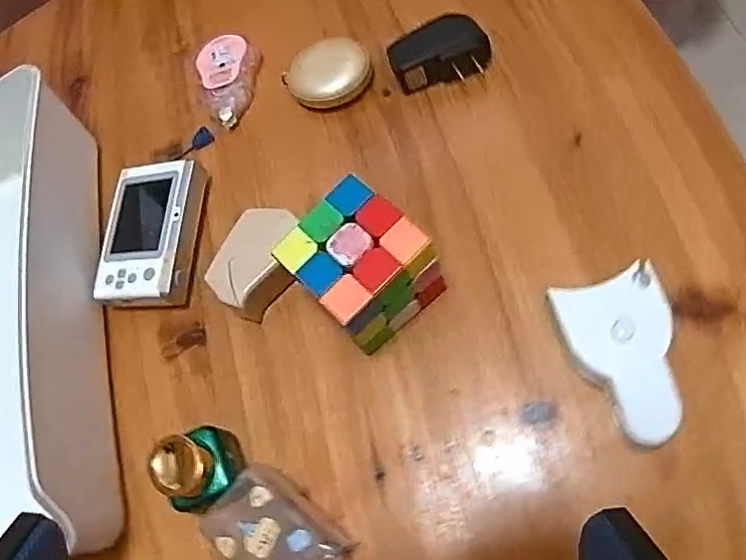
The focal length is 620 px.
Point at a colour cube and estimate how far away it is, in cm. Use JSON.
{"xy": [352, 252], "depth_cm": 27.9}
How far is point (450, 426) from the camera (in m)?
0.299
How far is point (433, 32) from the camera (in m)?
0.339
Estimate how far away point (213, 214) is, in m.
0.378
